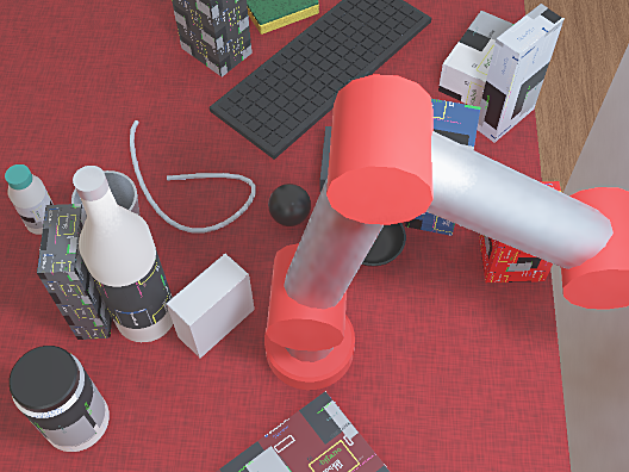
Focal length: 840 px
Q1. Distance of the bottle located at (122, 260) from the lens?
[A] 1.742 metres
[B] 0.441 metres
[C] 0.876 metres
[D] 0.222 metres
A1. C

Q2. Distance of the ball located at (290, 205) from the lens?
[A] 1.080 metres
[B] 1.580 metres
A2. A

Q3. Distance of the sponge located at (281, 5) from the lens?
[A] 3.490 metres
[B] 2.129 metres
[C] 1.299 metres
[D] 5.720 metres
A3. C

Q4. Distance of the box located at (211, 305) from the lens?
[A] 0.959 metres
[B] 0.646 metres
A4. A

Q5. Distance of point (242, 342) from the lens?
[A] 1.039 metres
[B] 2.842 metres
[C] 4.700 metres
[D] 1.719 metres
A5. A

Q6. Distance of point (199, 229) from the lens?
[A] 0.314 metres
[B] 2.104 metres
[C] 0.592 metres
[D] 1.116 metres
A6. D

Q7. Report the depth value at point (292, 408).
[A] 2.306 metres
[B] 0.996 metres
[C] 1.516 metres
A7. B

